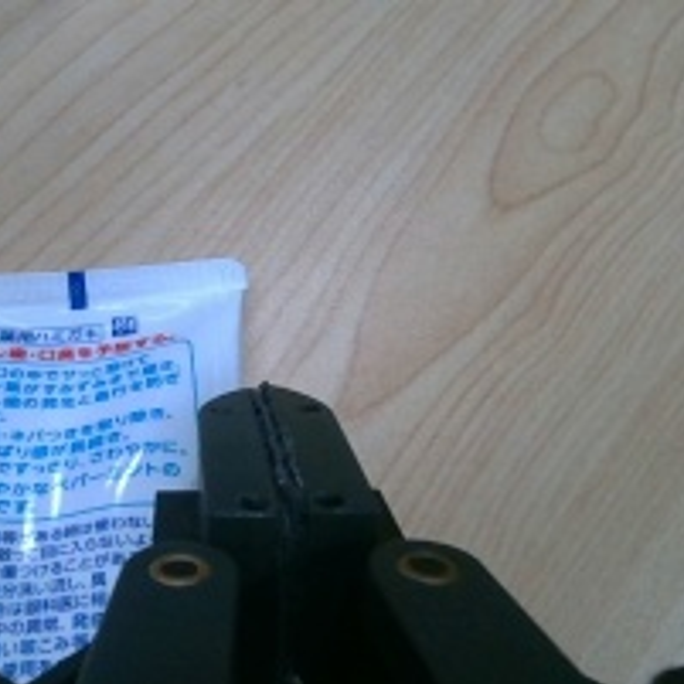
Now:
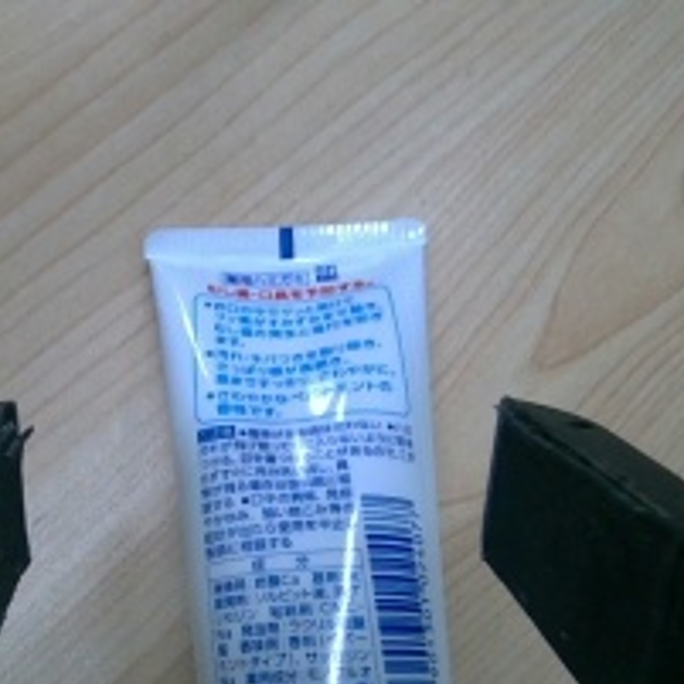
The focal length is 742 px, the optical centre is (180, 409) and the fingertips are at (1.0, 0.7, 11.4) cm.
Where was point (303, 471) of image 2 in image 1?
[47, 589]
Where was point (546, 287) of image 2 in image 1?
[346, 317]
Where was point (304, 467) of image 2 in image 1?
[50, 583]
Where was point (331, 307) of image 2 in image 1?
[122, 368]
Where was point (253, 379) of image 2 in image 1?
[8, 463]
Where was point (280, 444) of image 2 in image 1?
[26, 550]
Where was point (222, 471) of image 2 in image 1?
out of view
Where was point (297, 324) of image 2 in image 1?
[78, 391]
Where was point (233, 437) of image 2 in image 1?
out of view
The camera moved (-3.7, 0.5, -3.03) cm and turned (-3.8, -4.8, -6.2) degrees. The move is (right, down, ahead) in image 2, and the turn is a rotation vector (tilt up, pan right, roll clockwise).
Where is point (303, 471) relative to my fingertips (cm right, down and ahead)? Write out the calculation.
Match in image 1: (47, 589)
Lens distortion: small
With the camera's turn undone = (47, 589) rotated by (3.8, 4.8, 6.2) degrees = (96, 524)
Parallax in x = 96 − 303 = -207 px
Pixels from centre = 96 − 180 = -84 px
Depth = (focal length × move right − pixels from centre × move ahead) ÷ parallax = (742 × (-3.7) − (-84) × (-3.03)) ÷ (-207) = (-2745.4 − 254.52) ÷ (-207) = -2999.92 ÷ (-207) = 14.5 cm
Right of the camera = (x − centre x) × depth ÷ focal length = (303 − 180) × 14.5 ÷ 742 = 2.4 cm
Down from the camera = (y − centre y) × depth ÷ focal length = (471 − 409) × 14.5 ÷ 742 = 1.2 cm
From the fingertips = (right, down, depth) − fingertips = (2.4, 1.2, 14.5) − (1.0, 0.7, 11.4) = (1.4, 0.5, 3.1) cm
Would closing now pinch that exact spot? no
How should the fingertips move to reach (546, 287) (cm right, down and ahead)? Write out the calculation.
Match in image 1: (346, 317)
Lens distortion: small
With the camera's turn undone = (346, 317) rotated by (3.8, 4.8, 6.2) degrees = (427, 286)
Parallax in x = 427 − 546 = -119 px
Pixels from centre = 427 − 180 = 247 px
Depth = (focal length × move right − pixels from centre × move ahead) ÷ parallax = (742 × (-3.7) − 247 × (-3.03)) ÷ (-119) = (-2745.4 − (-748.41)) ÷ (-119) = -1996.99 ÷ (-119) = 16.8 cm
Right of the camera = (x − centre x) × depth ÷ focal length = (546 − 180) × 16.8 ÷ 742 = 8.3 cm
Down from the camera = (y − centre y) × depth ÷ focal length = (287 − 409) × 16.8 ÷ 742 = -2.8 cm
From the fingertips = (right, down, depth) − fingertips = (8.3, -2.8, 16.8) − (1.0, 0.7, 11.4) = (7.3, -3.5, 5.4) cm
Would closing now pinch that exact spot? no
